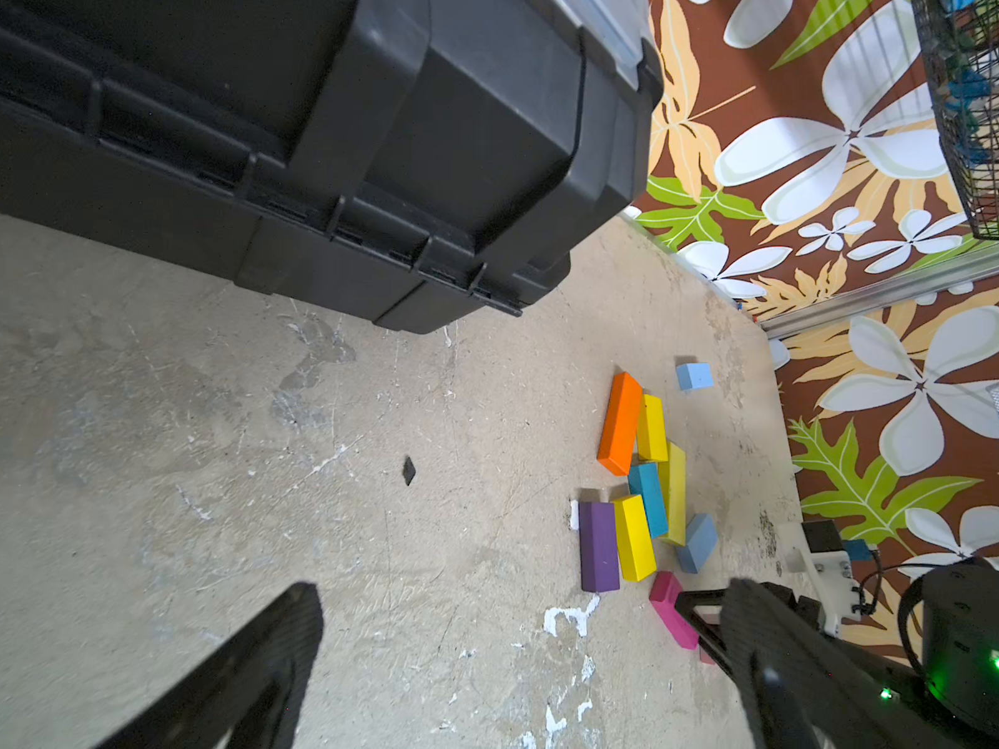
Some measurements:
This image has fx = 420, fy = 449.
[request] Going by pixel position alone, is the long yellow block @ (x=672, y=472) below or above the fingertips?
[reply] The long yellow block @ (x=672, y=472) appears above the fingertips in the photo.
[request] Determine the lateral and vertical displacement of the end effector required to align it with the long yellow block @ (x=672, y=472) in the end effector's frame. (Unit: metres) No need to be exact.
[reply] Move the gripper 0.14 m to the right and 0.19 m down.
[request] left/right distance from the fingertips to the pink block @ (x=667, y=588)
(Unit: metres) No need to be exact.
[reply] My estimate is 0.12 m to the right.
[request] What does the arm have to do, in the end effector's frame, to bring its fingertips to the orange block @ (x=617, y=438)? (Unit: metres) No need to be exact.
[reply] In the tool frame, the offset from the fingertips to the orange block @ (x=617, y=438) is 0.08 m to the right, 0.13 m down and 0.24 m forward.
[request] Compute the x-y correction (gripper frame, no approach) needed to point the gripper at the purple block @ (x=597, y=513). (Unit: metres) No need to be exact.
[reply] In the gripper's own frame, pointing the fingers straight at the purple block @ (x=597, y=513) calls for a shift of 0.05 m to the right and 0.16 m down.
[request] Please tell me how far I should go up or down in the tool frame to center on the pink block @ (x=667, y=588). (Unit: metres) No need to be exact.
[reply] The up/down move of the end effector in its own frame that lines it up with the pink block @ (x=667, y=588) is 0.24 m down.
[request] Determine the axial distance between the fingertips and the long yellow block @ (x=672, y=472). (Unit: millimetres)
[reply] 268 mm ahead.
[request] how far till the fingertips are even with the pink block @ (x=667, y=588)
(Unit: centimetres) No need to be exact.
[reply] 19 cm or so.
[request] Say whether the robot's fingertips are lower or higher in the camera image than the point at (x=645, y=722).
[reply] In the camera image, the robot's fingertips appear higher than the point at (x=645, y=722).
